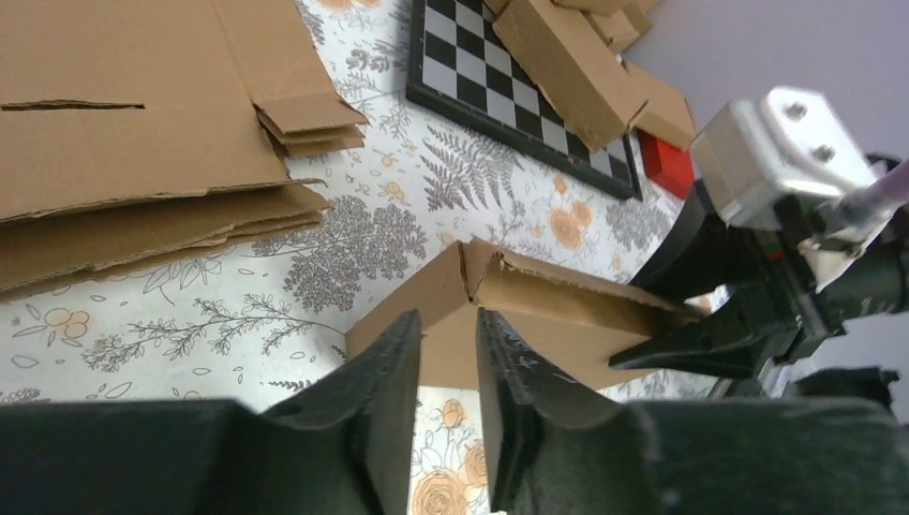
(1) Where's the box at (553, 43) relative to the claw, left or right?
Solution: right
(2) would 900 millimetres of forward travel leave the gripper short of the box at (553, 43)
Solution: no
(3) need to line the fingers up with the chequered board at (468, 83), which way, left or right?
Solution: right
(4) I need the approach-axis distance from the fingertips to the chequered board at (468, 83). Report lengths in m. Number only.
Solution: 0.334
